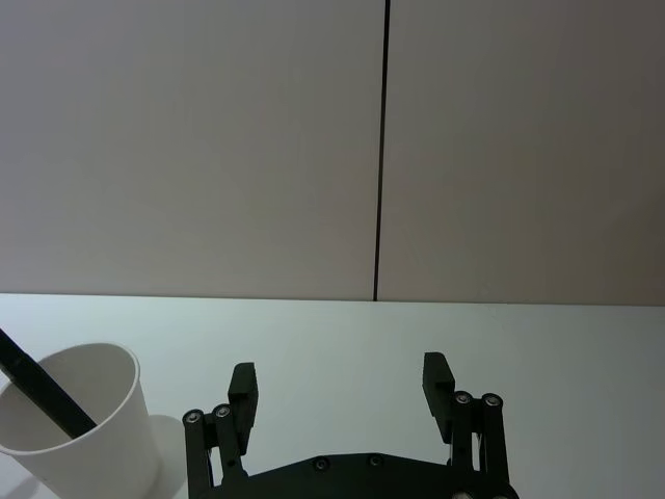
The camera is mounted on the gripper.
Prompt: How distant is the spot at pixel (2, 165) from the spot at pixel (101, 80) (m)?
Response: About 0.185 metres.

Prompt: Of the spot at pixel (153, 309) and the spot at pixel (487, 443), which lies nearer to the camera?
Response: The spot at pixel (487, 443) is closest.

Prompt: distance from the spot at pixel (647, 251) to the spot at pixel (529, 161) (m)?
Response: It's about 0.215 metres.

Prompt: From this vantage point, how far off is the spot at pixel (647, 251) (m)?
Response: Approximately 0.525 metres.

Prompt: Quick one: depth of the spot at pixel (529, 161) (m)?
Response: Close to 0.474 metres.

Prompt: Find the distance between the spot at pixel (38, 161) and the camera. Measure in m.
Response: About 0.502 metres from the camera.

